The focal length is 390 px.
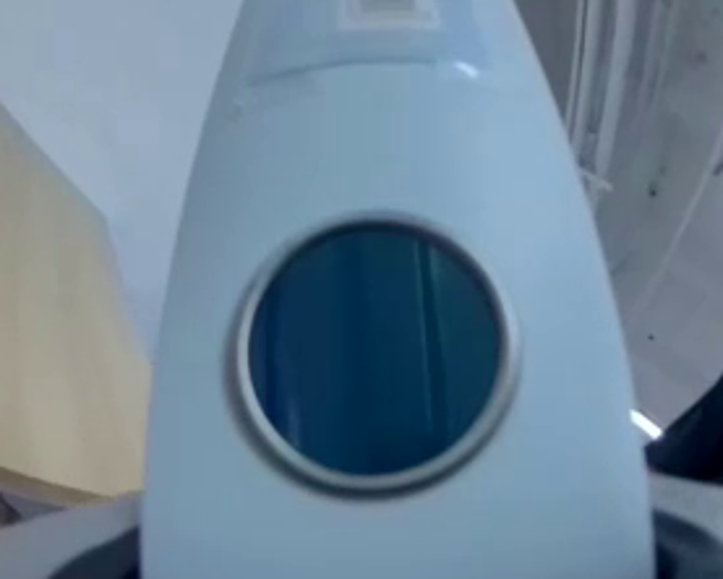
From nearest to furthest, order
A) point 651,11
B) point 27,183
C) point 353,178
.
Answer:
point 353,178
point 27,183
point 651,11

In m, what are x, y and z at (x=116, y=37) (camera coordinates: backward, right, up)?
(-0.881, -0.687, 0.693)

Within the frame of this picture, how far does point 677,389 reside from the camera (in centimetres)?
395.2

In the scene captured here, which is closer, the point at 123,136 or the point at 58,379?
the point at 58,379

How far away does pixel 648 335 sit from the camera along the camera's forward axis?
3.978 metres

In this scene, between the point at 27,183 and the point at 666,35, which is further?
the point at 666,35

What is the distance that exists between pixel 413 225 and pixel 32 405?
0.767 m

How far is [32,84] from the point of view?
2.673ft

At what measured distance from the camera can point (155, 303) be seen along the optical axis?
146.0 centimetres

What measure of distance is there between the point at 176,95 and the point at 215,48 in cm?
18.9

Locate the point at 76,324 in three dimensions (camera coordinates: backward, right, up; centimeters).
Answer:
(-78.3, -64.0, -8.3)

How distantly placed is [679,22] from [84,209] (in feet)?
11.231

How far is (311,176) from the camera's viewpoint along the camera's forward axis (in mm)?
80

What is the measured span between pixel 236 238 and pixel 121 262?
1.461 metres

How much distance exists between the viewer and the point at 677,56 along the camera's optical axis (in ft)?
6.724

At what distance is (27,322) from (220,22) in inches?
38.64

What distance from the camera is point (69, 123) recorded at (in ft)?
3.067

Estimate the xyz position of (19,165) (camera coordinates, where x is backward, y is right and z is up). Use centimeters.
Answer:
(-77.1, -84.0, 29.7)

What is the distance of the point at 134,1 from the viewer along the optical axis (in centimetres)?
85.1

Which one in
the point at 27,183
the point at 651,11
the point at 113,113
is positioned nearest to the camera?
the point at 27,183

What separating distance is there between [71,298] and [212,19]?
2.902ft

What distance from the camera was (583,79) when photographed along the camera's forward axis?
1.867 metres

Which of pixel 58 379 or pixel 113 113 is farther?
pixel 113 113
